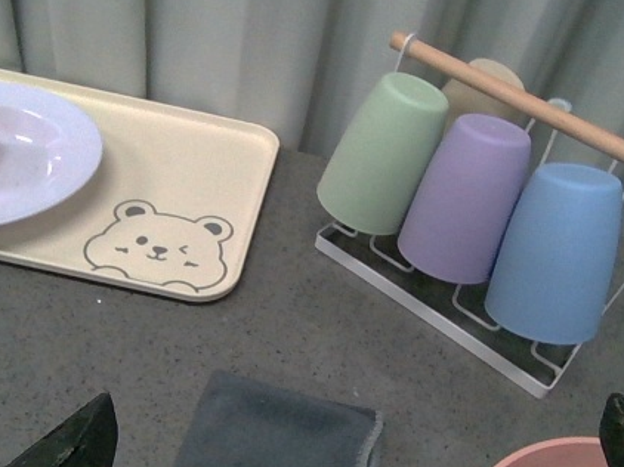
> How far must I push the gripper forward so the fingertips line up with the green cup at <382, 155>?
33.6 centimeters
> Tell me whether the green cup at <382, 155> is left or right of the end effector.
Right
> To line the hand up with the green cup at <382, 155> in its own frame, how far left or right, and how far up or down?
Right by 5.1 centimeters, then down by 6.7 centimeters
